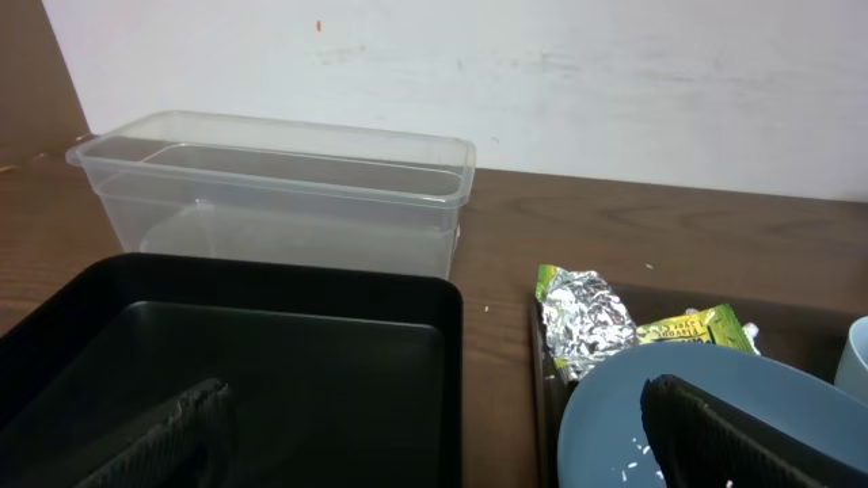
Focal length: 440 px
measured fingertip distance to the large dark blue round dish near (x=779, y=393):
266 mm
